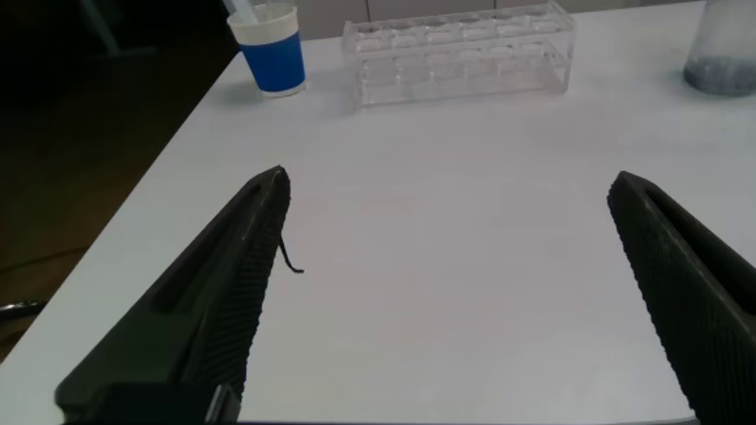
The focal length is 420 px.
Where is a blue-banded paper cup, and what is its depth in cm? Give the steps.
Pixel: (267, 38)
Opposite edges: (262, 20), (272, 95)
Size in the image = √((272 - 262)² + (95 - 20)²) = 76 px
Real size ≈ 8.7 cm
Distance from the camera = focal length · real size / size in the image = 420 · 8.7 / 76 = 48.1 cm
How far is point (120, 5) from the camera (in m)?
3.108
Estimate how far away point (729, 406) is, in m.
0.073
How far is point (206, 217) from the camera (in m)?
0.351
